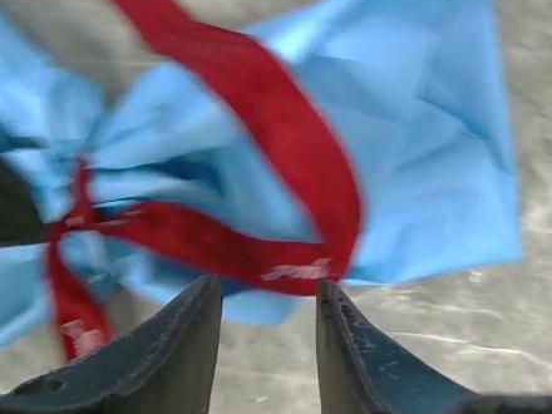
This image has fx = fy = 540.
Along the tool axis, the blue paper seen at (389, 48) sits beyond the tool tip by 10 cm.
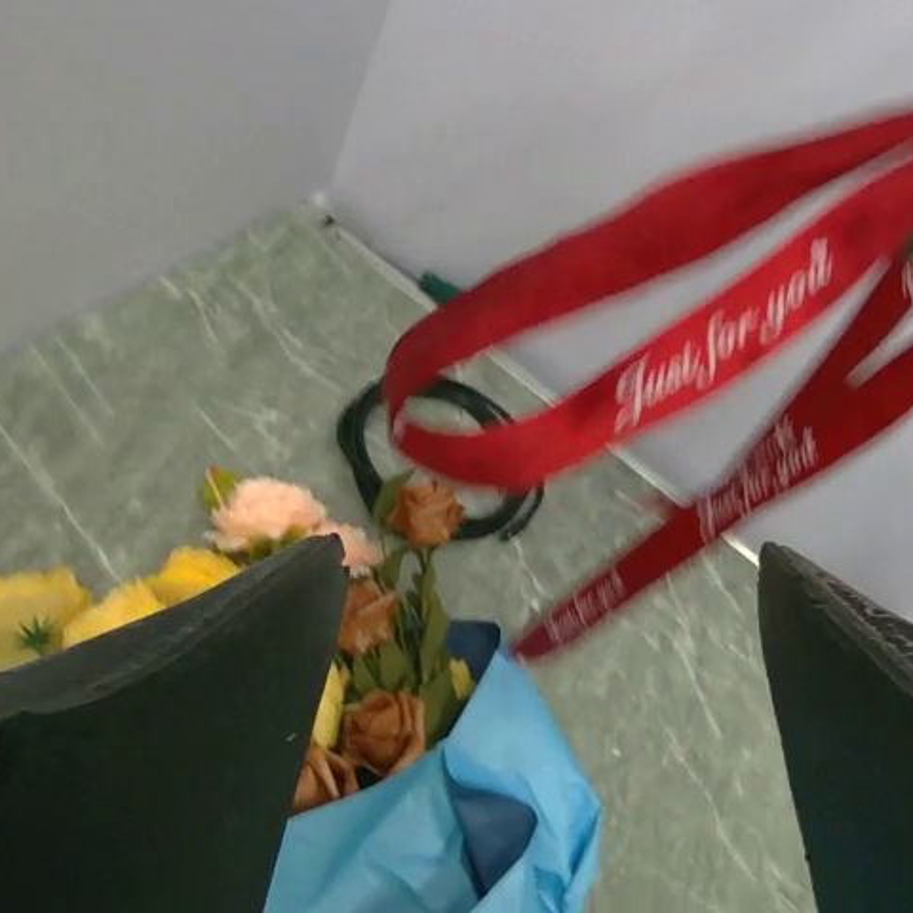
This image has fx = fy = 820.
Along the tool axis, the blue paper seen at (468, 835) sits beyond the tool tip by 5 cm.
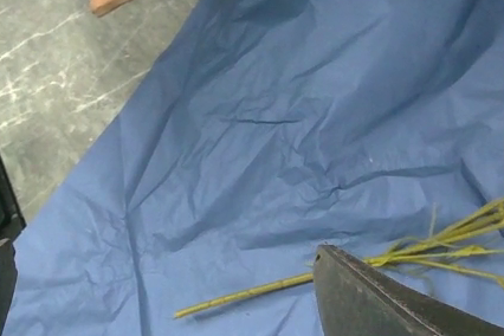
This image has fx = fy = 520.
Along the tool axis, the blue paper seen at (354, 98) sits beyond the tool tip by 22 cm.
